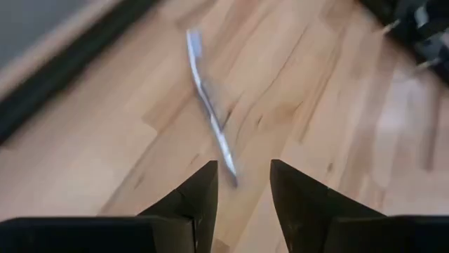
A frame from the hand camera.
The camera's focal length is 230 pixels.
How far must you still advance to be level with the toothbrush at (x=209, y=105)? 15.9 cm forward.
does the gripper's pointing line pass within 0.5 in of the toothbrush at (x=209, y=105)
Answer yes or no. No
